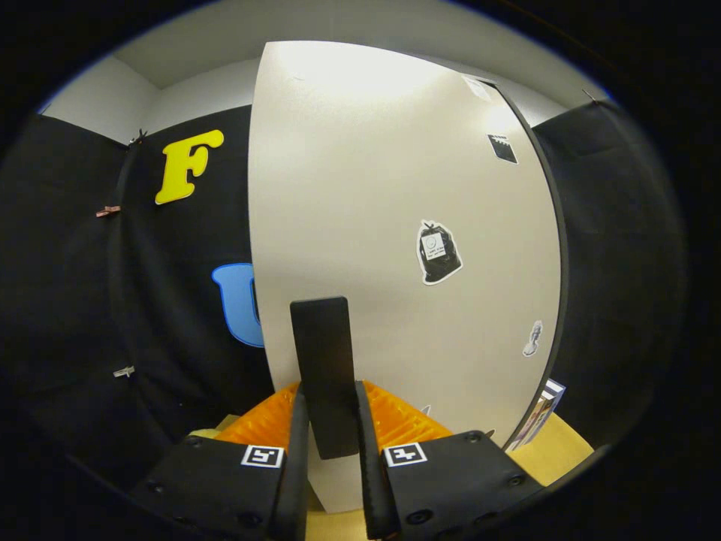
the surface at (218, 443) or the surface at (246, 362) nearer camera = the surface at (218, 443)
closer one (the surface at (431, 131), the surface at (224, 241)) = the surface at (431, 131)
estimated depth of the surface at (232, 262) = 63.0 cm
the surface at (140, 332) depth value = 57.0 cm
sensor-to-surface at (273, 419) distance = 8.9 cm
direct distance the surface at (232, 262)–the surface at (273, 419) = 63.9 cm
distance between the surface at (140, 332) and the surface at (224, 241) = 50.1 cm
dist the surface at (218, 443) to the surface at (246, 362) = 68.6 cm
